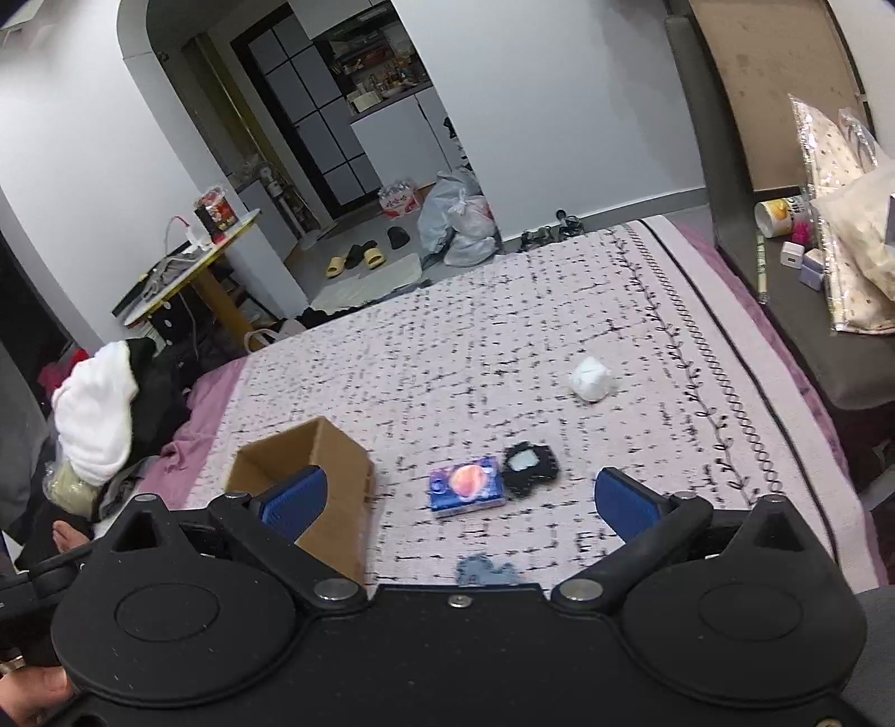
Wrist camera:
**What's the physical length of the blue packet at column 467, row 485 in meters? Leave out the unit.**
0.073

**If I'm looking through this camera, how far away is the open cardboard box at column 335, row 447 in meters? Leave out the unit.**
0.405

